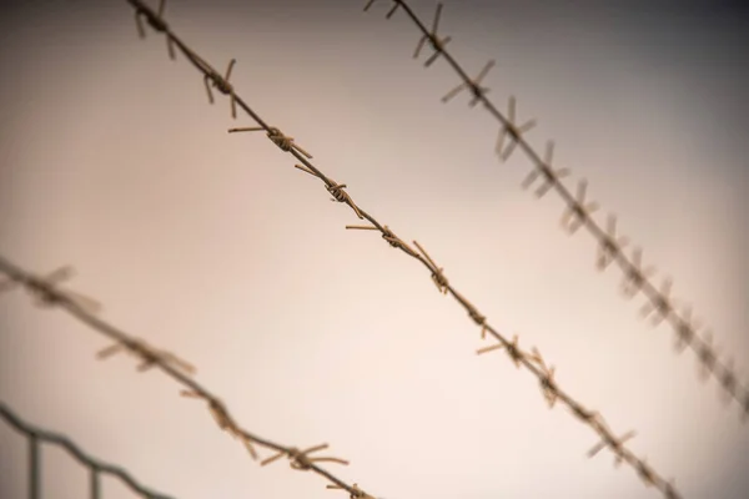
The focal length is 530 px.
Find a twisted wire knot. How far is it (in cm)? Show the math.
Location: (546, 378)
Endpoints: (534, 347), (553, 406)
Apparent span = √((553 - 534)² + (406 - 347)²) = 62 px
Physical span ≈ 3.4 cm
Depth = focal length × physical span / apparent span = 530 × 3.4 / 62 = 29.1 cm
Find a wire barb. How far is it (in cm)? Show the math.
Location: (302, 458)
Endpoints: (260, 463), (346, 460)
Apparent span = √((346 - 260)² + (463 - 460)²) = 86 px
Physical span ≈ 3.3 cm
Depth = focal length × physical span / apparent span = 530 × 3.3 / 86 = 20.3 cm
